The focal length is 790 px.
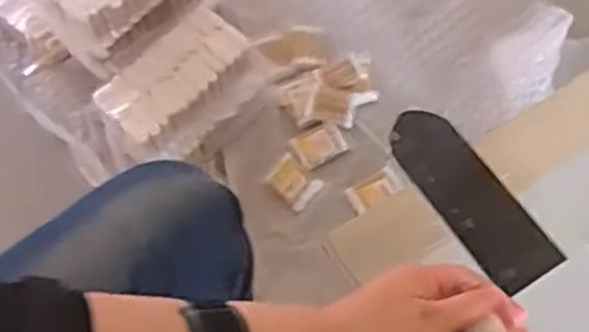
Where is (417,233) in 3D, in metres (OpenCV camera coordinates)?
(0.096, 0.053, 0.618)

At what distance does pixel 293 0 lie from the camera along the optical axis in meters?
1.223

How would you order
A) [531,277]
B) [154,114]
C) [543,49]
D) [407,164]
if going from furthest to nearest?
[543,49] → [154,114] → [407,164] → [531,277]

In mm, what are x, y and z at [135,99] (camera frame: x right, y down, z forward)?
(-209, -88, 1074)

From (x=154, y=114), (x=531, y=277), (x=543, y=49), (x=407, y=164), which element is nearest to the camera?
(x=531, y=277)

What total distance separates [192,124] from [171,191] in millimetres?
462

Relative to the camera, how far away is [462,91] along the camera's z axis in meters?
1.188

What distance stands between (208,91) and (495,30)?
0.467 m

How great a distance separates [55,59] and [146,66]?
223mm

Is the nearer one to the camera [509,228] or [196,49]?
[509,228]

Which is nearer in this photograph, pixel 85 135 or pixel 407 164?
pixel 407 164

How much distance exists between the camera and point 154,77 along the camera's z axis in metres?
1.085

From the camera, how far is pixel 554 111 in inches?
26.12

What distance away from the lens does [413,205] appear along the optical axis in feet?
2.030

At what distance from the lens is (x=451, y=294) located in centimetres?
51.7

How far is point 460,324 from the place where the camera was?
19.71 inches

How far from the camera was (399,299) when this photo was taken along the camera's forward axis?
0.497 metres

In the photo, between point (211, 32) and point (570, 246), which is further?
point (211, 32)

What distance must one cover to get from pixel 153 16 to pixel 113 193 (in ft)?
1.957

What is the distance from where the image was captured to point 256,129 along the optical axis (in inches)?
46.13

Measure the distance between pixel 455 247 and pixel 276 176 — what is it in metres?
0.546

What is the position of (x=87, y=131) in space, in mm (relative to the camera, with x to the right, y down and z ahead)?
(-297, -52, 1185)

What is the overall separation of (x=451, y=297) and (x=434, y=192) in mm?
141
